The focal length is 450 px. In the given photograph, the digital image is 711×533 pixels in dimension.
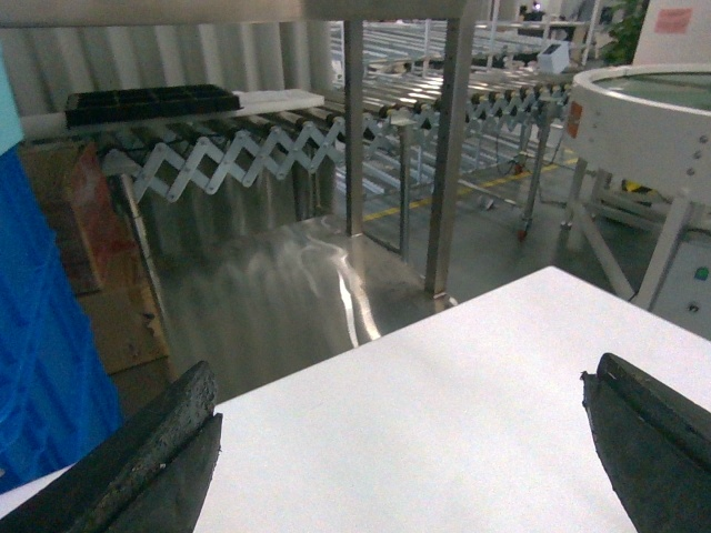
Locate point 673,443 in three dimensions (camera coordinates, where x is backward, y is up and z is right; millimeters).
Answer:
(-77, -29, 53)

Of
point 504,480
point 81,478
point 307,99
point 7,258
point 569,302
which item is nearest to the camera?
point 81,478

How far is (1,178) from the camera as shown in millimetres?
517

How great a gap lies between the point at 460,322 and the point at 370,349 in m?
0.126

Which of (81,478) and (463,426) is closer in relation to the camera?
(81,478)

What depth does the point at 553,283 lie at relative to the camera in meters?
0.650

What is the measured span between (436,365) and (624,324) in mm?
262

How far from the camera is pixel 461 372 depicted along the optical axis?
497 millimetres

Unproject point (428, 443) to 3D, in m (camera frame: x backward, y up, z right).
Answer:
(-0.418, -0.158, 0.058)

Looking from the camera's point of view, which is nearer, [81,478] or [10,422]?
[81,478]

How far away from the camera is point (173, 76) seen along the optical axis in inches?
70.47

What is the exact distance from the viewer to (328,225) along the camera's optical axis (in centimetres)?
146.5

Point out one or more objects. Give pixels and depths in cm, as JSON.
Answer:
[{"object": "blue tray", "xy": [44, 334], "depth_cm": 49.2}]

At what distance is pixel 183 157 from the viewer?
1.254 metres

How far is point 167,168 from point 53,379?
91.3 cm

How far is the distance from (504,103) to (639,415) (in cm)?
223.8

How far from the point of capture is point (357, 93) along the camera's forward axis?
118.2 cm

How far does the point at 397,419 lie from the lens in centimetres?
44.3
